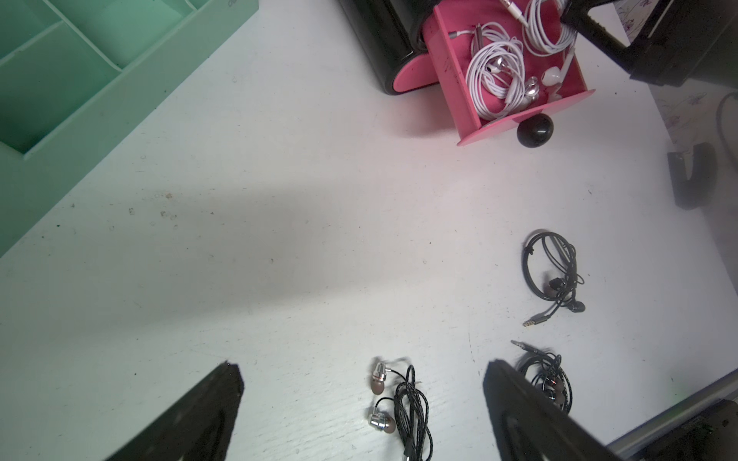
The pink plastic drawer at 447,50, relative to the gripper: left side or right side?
Confirmed: right.
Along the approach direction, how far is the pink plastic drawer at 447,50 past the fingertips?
Still 19.3 centimeters.
